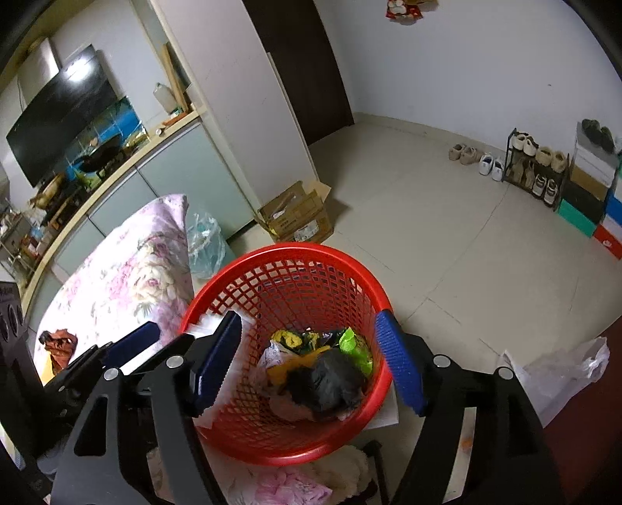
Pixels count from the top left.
1. the point at (206, 65) further from lens than the point at (473, 207)
A) Yes
B) No
B) No
2. In this picture, how far from the camera is the point at (359, 394)?
A) 32.5cm
B) 50.6cm
C) 20.9cm
C) 20.9cm
3. Need depth of the point at (473, 129) from the camera.
A) 117.2cm
B) 70.1cm
C) 41.9cm
A) 117.2cm
4. Which is at a greater distance from the camera, the point at (192, 131) or the point at (295, 290)?
A) the point at (192, 131)
B) the point at (295, 290)
A) the point at (192, 131)
5. So how far is the point at (473, 207) from the point at (192, 131)?
A) 143.2cm
B) 520.7cm
C) 338.6cm
D) 220.2cm
A) 143.2cm
6. Along the viewing direction, how far away is the point at (372, 265)?
A) 411.1cm
B) 201.9cm
C) 48.7cm
D) 99.2cm
D) 99.2cm
